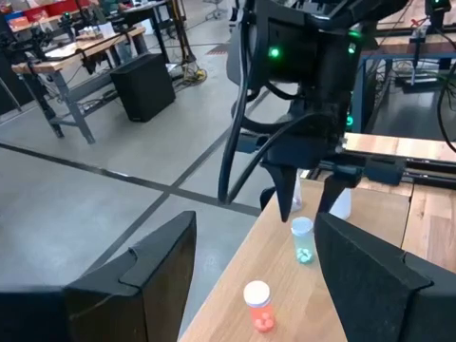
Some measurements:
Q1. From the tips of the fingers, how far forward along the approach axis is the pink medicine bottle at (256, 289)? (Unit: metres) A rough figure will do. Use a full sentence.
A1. The fingertips would draw even with the pink medicine bottle at (256, 289) after a forward move of 0.16 metres.

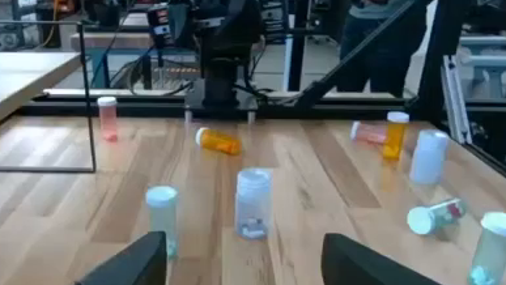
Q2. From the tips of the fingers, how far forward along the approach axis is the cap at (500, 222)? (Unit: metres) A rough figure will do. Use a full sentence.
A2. The fingertips would draw even with the cap at (500, 222) after a forward move of 0.20 metres.

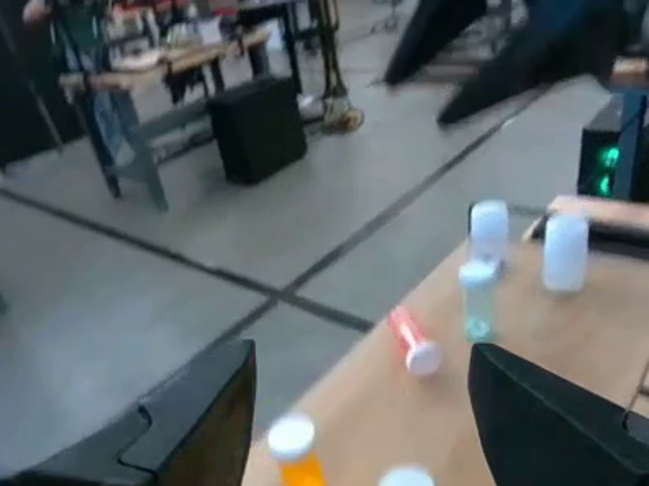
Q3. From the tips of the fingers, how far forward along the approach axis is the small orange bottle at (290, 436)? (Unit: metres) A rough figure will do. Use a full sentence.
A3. The fingertips would draw even with the small orange bottle at (290, 436) after a forward move of 0.14 metres.

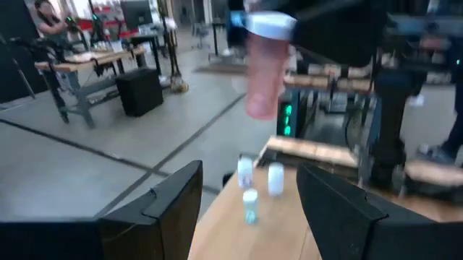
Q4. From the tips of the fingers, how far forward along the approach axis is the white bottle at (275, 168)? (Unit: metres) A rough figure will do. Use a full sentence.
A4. The fingertips would draw even with the white bottle at (275, 168) after a forward move of 0.35 metres.

